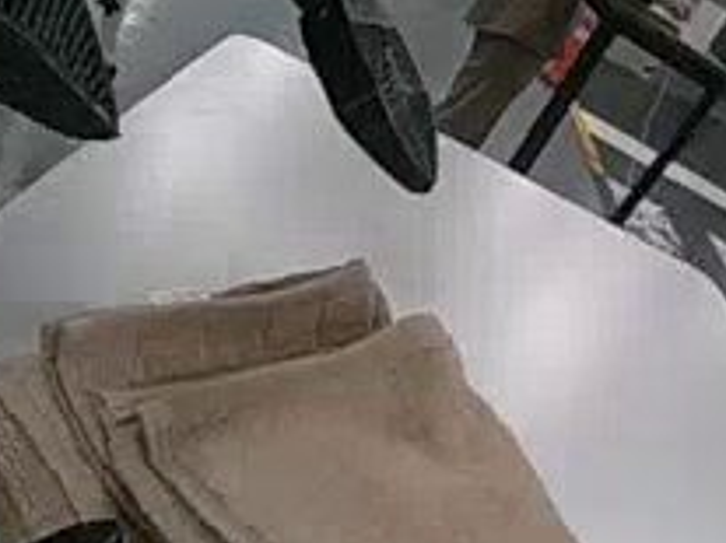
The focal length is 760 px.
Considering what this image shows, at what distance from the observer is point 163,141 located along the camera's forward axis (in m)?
0.526

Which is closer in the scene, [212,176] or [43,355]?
[43,355]

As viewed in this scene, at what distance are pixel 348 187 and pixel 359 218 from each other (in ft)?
0.161

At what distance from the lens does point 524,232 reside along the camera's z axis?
0.696m

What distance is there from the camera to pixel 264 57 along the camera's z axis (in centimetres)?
75.4

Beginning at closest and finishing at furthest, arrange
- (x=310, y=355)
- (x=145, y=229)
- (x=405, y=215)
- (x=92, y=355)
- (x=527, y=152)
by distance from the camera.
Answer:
(x=92, y=355)
(x=310, y=355)
(x=145, y=229)
(x=405, y=215)
(x=527, y=152)

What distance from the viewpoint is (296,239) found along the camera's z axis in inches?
19.59

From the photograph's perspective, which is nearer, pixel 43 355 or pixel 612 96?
pixel 43 355

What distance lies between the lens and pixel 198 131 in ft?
1.850

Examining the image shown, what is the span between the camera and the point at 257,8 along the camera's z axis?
3.882m

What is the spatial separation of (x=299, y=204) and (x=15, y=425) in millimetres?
300

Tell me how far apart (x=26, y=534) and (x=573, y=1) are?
1977 millimetres

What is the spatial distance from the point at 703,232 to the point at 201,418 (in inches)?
185.37

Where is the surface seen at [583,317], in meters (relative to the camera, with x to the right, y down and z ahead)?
(0.180, 0.037, 0.606)

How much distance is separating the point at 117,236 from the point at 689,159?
6.425 m

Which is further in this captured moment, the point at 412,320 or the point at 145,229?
the point at 145,229

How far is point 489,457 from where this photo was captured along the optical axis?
1.039 feet

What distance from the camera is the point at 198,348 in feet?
1.008

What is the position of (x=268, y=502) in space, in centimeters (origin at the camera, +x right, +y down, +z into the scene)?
(-3.2, 7.8, 25.6)

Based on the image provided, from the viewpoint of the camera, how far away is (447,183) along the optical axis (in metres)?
0.705

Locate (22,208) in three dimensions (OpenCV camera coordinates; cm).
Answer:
(-17.1, -3.1, 40.2)

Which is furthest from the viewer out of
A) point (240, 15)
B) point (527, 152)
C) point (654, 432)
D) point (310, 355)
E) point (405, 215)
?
point (240, 15)

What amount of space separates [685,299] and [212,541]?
0.643 metres
